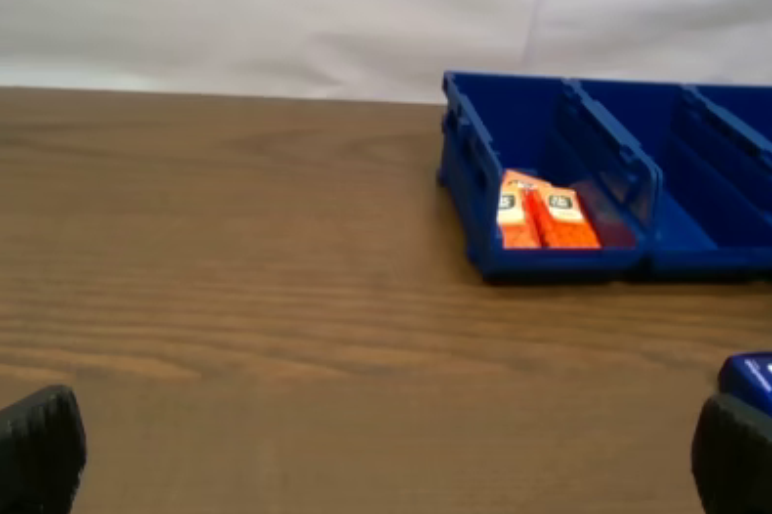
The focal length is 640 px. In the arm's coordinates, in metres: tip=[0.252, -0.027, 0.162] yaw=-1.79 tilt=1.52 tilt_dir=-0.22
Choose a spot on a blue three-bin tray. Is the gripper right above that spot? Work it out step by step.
Blue three-bin tray: at (729, 182)
Going straight down, the gripper lands: below the picture
Gap right in the picture: about 0.234 m
Gap up in the picture: about 0.331 m
Picture right, in the arm's axes = (cos(yaw), sin(yaw)) = (cos(-1.79), sin(-1.79)) = (-0.217, -0.976)
Picture up, in the arm's axes = (-sin(yaw), cos(yaw)) = (0.976, -0.217)
Move = gap right * picture right + gap up * picture up = 0.234 * (-0.217, -0.976) + 0.331 * (0.976, -0.217) = (0.272, -0.300) m
Goal = tip + move = (0.252, -0.027) + (0.272, -0.300) = (0.524, -0.327) m
Length of the move = sqrt(0.272^2 + (-0.300)^2) = 0.405 m
Lined up (within 0.02 m)? 0.405 >= 0.02, so no
